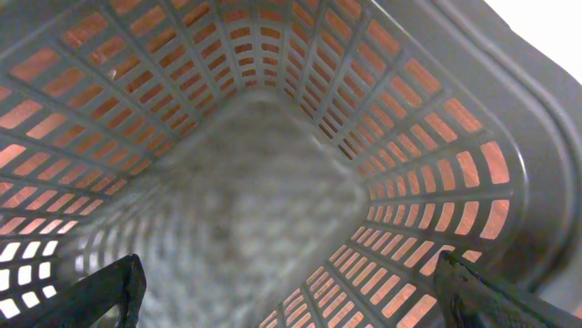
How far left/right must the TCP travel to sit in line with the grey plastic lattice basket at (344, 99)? Right by 2.0 inches.
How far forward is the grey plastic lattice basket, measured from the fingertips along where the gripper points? Approximately 8.4 inches.
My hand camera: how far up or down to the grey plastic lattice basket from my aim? Up by 0.1 inches.
